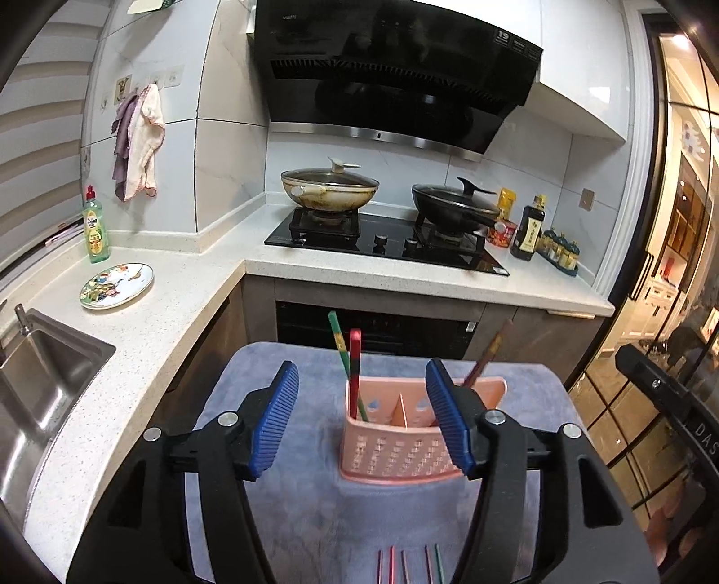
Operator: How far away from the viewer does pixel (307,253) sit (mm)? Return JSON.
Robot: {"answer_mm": 734}
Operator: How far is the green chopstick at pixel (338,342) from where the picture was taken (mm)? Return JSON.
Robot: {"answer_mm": 266}
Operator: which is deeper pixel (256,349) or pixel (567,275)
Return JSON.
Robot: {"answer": "pixel (567,275)"}
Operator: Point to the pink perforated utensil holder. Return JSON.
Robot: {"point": [400, 445]}
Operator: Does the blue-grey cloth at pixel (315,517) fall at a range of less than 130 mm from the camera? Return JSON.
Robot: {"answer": false}
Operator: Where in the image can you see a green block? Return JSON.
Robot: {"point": null}
